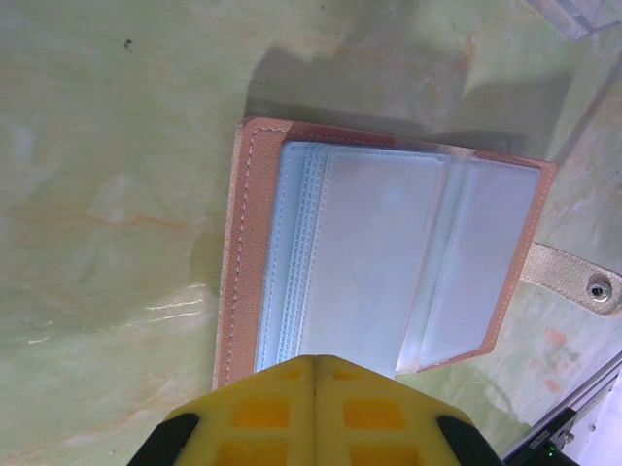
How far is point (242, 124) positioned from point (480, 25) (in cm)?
10.3

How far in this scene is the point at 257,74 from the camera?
0.097m

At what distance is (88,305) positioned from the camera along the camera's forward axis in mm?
92

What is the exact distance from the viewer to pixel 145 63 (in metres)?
0.082

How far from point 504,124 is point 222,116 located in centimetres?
13.6

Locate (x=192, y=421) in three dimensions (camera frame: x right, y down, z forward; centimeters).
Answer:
(-1.9, 3.1, 6.2)

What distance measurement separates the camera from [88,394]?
0.099m

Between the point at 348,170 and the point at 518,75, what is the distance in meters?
0.111

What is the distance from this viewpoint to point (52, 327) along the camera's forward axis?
0.290 ft

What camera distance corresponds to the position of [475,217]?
160 millimetres

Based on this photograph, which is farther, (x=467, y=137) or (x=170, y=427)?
(x=467, y=137)

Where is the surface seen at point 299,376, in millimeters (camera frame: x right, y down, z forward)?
(-2, 30, 79)

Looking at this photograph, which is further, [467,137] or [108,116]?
[467,137]

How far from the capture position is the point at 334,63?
10.9cm

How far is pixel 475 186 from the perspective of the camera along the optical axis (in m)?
0.153

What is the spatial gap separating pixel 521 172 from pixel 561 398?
39.8 centimetres

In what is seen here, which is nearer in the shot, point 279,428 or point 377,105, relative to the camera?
point 279,428

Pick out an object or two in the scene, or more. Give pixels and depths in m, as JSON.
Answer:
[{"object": "snap", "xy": [599, 289], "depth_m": 0.172}]
